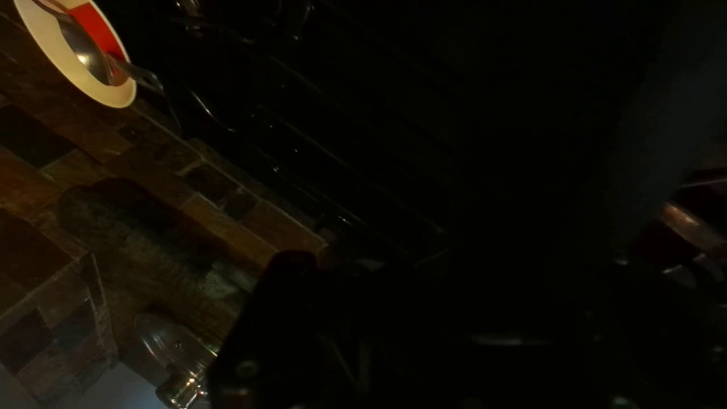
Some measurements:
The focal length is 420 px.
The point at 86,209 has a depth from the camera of 40.8 centimeters.
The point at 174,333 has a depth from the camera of 45.0 centimeters.
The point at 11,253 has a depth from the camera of 40.9 centimeters.
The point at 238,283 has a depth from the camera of 43.0 centimeters.
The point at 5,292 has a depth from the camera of 38.9 centimeters.
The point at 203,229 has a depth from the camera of 49.9 centimeters.
